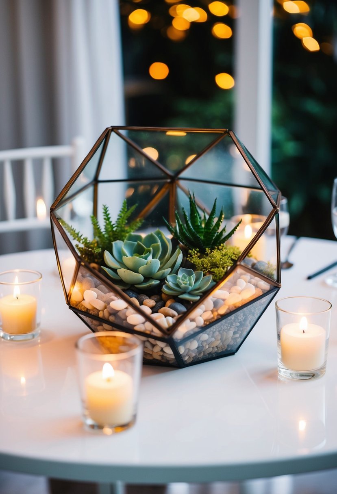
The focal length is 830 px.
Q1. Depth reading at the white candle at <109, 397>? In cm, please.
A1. 65.0 centimetres

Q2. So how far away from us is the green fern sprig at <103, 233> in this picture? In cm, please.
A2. 87.7 centimetres

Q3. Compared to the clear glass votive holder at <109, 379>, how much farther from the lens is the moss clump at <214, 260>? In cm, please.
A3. 14.5 centimetres

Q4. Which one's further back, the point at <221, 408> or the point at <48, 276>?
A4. the point at <48, 276>

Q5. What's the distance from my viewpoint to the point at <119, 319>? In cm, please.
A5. 73.5 centimetres

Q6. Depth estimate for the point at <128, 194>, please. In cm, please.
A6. 97.6 centimetres

